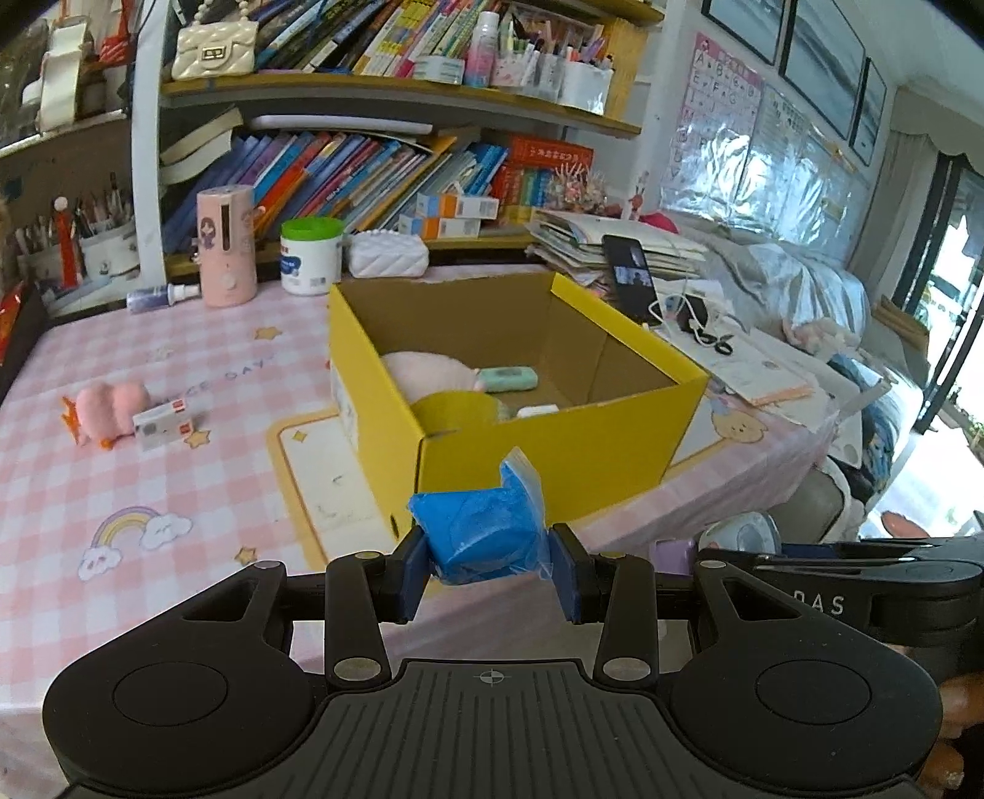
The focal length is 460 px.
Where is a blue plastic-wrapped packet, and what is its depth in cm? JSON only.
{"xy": [483, 538], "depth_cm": 13.1}
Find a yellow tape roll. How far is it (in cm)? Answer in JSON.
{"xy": [455, 408], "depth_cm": 30.7}
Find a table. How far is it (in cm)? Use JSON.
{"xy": [154, 491], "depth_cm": 28.4}
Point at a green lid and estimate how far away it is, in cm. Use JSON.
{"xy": [313, 228], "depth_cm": 54.8}
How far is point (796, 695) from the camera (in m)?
0.046
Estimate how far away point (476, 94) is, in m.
0.615
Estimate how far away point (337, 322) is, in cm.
34.4
